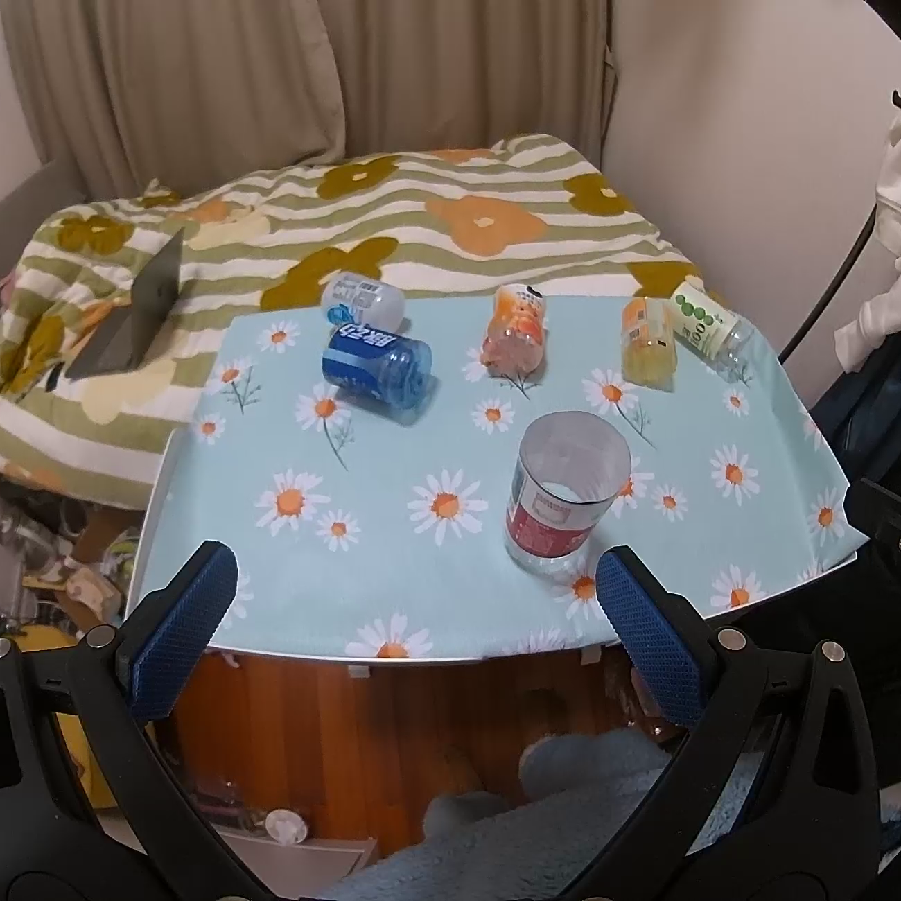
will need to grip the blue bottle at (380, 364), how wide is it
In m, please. 0.060
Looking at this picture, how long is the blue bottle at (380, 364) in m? 0.098
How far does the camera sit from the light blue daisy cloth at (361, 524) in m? 0.340
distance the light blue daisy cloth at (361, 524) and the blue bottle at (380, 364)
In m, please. 0.137
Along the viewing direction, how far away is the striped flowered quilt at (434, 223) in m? 0.908
